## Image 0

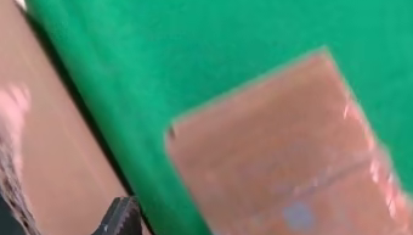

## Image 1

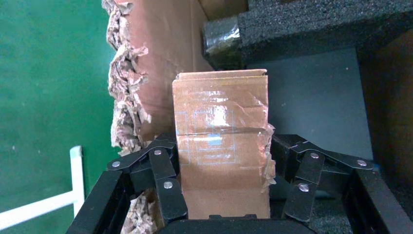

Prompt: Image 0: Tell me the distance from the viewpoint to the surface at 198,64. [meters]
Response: Looks like 0.372 metres.

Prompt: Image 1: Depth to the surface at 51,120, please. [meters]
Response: The camera is 0.405 metres from the surface at 51,120.

